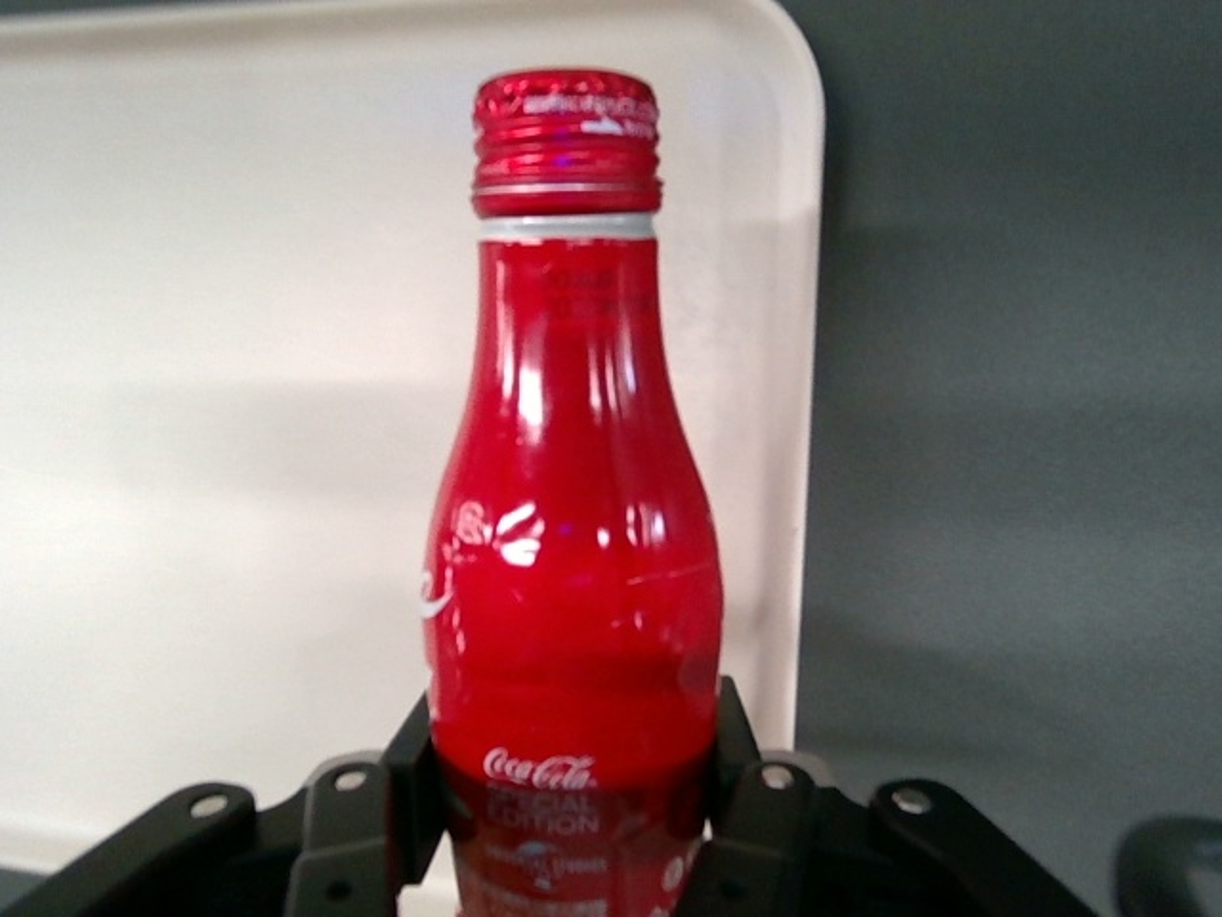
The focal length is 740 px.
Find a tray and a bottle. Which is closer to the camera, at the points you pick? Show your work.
Tray: pixel (239, 224), depth ≈ 21.8 cm
Bottle: pixel (575, 574), depth ≈ 9.3 cm
Comparison: 9.3 < 21.8
Closer to the camera: bottle
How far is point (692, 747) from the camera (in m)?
0.107
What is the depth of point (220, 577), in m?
0.236
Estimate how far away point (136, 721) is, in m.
0.251
